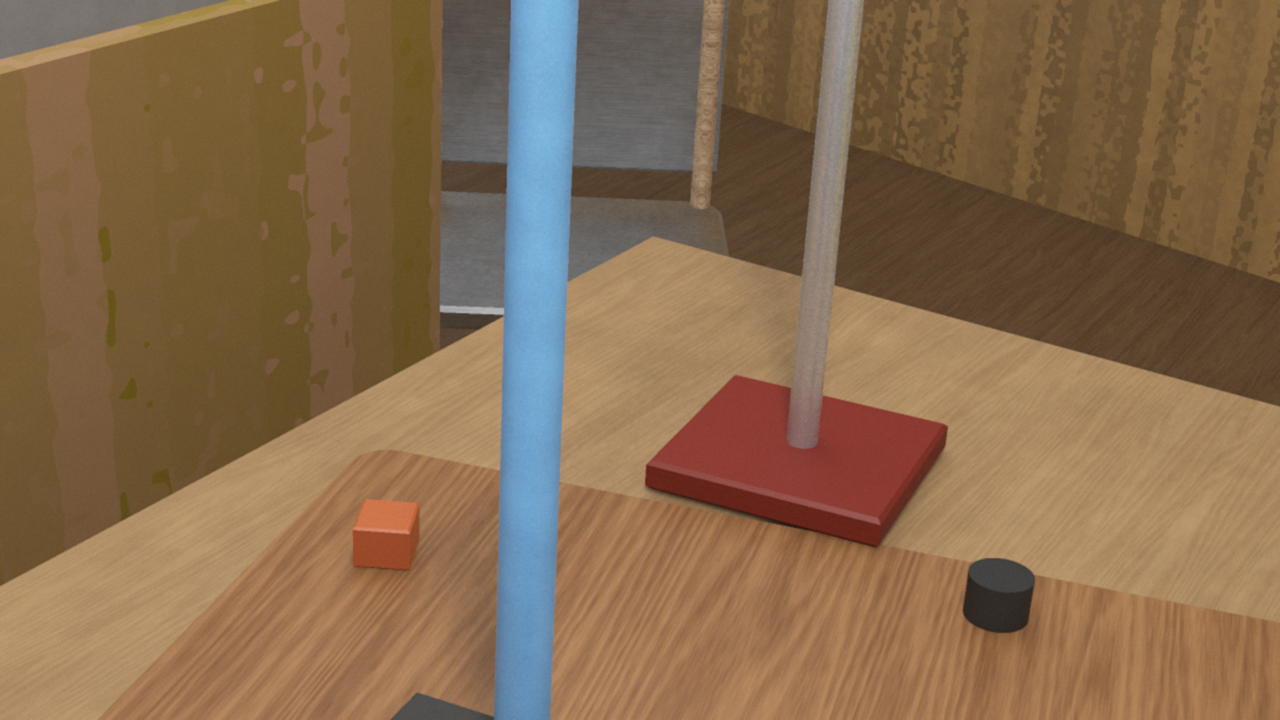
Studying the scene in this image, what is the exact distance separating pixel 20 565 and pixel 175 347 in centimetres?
15.2

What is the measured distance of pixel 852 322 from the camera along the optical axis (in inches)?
41.82

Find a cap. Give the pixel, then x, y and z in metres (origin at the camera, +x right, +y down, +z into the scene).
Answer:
[998,595], at (0.147, 0.097, 0.764)

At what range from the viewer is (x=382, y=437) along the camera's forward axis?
90.3 cm

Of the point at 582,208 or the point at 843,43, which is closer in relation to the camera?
the point at 843,43

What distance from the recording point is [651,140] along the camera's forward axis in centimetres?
258.9

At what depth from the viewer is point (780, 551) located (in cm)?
82.2

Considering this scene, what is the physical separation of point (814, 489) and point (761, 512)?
0.086 feet

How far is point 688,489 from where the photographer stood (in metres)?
0.857

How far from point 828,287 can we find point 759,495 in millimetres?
100

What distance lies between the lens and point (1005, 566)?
2.564ft

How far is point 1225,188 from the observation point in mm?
3770

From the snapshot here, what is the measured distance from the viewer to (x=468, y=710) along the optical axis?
67.8 cm

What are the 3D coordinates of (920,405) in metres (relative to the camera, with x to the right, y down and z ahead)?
(0.146, 0.024, 0.968)

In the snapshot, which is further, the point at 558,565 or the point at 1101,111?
the point at 1101,111

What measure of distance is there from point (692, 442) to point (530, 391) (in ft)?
1.037

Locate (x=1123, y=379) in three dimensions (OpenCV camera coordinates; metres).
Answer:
(0.263, 0.011, 1.011)

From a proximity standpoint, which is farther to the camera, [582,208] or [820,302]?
[582,208]
